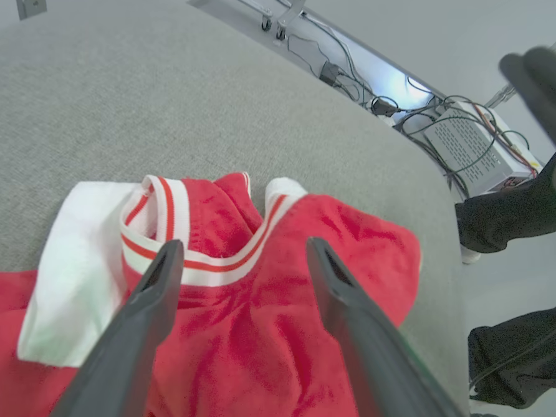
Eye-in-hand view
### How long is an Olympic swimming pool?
50 metres

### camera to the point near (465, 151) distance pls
0.97 m

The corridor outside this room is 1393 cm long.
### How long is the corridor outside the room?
1393 cm

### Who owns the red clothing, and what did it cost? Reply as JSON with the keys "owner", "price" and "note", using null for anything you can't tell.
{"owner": null, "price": null, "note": "The photo can't show who owns the clothing or what it cost."}

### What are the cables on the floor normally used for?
They are normally used to carry power or data between pieces of equipment.

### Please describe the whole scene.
A red piece of clothing with white and red striped trim lies crumpled on a grey tabletop, with two dark gripper fingers in front of it. Beyond the table edge, a pale box with small holes sits on the floor among tangled cables. Someone's legs in dark trousers can be seen at the right.

